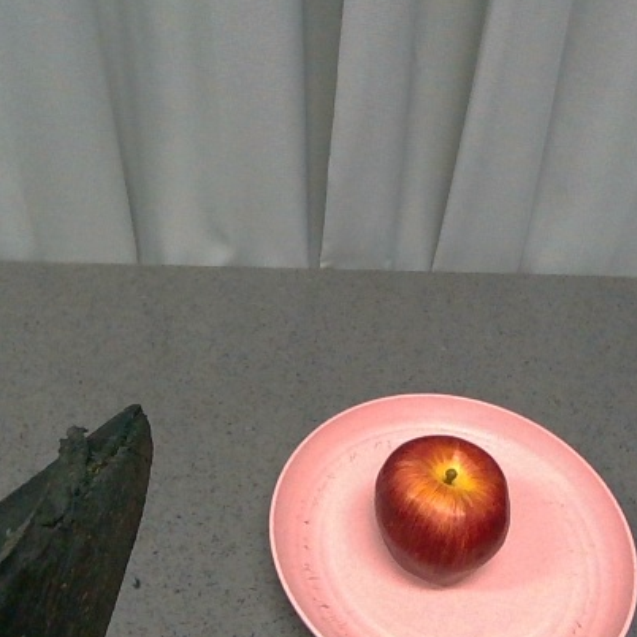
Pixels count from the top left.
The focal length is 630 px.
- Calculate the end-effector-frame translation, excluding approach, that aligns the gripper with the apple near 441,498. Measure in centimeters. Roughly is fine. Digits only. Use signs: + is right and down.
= (4, 20)
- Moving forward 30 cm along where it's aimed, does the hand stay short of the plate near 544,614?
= no
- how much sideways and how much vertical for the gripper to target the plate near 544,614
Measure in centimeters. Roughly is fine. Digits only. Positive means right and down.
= (10, 27)
